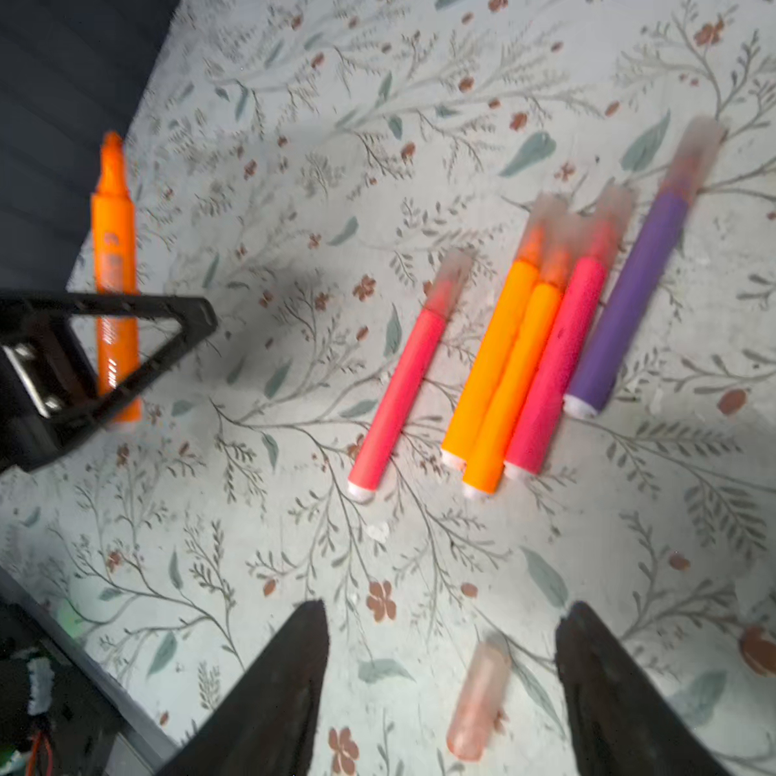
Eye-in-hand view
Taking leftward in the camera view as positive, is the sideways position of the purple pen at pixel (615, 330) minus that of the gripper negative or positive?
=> Negative
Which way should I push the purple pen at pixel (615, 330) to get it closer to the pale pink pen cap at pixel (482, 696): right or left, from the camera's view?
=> Left
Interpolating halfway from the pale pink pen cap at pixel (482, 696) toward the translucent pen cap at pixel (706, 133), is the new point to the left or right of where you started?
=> Right
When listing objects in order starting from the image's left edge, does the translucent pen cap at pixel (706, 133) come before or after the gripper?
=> After
